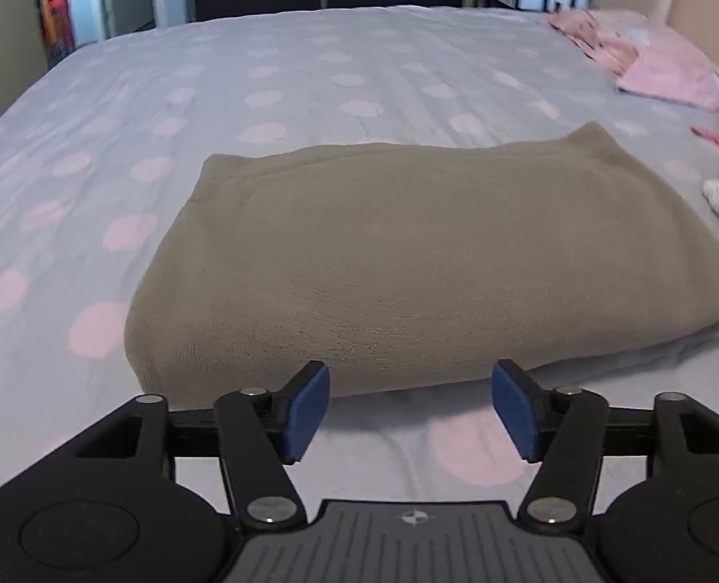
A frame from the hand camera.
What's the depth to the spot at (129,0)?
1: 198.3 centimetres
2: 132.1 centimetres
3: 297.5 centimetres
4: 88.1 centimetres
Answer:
3: 297.5 centimetres
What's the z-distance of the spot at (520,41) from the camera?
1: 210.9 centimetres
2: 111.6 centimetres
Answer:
2: 111.6 centimetres
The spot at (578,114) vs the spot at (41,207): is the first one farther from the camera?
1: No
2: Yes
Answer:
2: Yes
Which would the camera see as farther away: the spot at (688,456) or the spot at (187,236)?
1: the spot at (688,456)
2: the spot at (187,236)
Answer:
2: the spot at (187,236)
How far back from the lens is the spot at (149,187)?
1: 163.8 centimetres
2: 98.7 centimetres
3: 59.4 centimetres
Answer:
3: 59.4 centimetres
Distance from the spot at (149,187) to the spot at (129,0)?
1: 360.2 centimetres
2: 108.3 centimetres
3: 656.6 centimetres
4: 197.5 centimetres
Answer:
1: 360.2 centimetres
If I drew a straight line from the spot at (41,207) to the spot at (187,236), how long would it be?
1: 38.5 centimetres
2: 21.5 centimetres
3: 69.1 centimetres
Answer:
1: 38.5 centimetres
